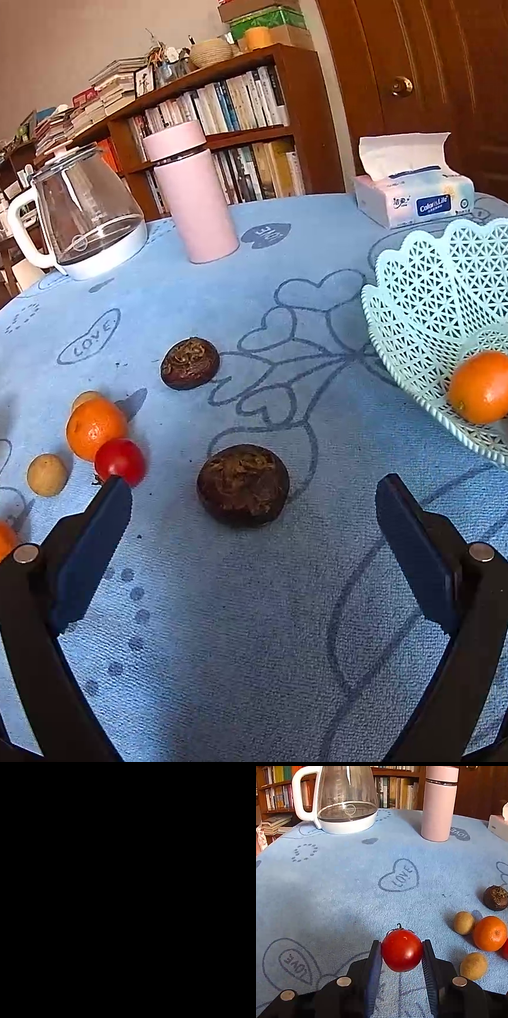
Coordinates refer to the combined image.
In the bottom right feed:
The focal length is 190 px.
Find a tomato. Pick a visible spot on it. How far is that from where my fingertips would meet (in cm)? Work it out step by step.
Where the fingertips would meet: pixel (401, 946), depth ≈ 13.1 cm
Tomato: pixel (402, 950), depth ≈ 10.7 cm
Ahead = object depth - fingertip depth = 10.7 - 13.1 = -2.4 cm
Right of the fingertips ≈ 0.1 cm
Down from the fingertips ≈ -0.3 cm
Distance = √(ahead² + right² + down²) = √((-2.4)² + 0.1² + (-0.3)²) = 2.4 cm
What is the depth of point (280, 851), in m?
0.311
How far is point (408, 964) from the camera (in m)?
0.108
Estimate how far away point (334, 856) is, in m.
0.310
